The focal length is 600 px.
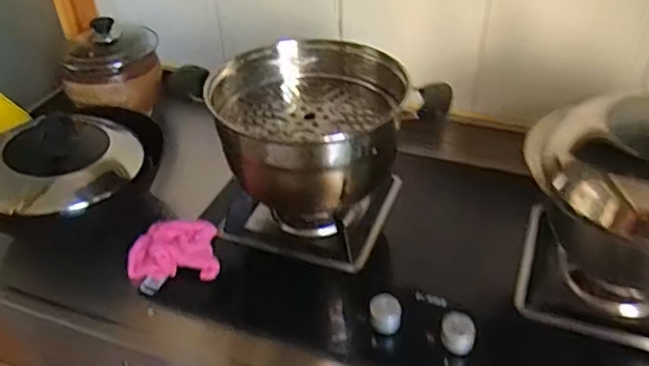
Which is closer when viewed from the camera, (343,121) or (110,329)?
(343,121)

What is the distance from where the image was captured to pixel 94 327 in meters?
0.970

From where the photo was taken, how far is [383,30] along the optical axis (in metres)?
1.012

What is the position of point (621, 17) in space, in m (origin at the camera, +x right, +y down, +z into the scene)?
(0.434, -0.241, 0.871)

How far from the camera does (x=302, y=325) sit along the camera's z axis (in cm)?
108.5

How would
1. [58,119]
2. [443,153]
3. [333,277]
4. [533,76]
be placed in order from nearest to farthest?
[58,119] → [533,76] → [333,277] → [443,153]

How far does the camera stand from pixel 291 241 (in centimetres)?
91.2

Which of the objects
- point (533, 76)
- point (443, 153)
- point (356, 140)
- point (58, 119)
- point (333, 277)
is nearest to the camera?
point (356, 140)

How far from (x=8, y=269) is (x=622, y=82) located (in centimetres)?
102.7

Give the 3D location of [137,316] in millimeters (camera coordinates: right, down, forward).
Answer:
(-314, 224, 998)

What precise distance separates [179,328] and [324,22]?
0.588 m

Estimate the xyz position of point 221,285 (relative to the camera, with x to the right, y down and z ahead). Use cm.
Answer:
(-17.9, 17.8, 103.4)

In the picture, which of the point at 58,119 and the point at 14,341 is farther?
the point at 14,341

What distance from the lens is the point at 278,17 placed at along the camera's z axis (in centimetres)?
104.5

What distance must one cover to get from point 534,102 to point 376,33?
288 millimetres

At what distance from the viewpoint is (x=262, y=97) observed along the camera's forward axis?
88.1 centimetres

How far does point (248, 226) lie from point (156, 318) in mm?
259

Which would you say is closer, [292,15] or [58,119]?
[58,119]

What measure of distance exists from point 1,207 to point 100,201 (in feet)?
0.456

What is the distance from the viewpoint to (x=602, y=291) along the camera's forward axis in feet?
2.512

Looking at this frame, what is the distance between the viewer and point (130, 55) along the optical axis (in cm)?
105.9

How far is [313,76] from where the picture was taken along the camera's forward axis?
0.885 metres

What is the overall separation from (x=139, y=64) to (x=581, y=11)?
736 mm
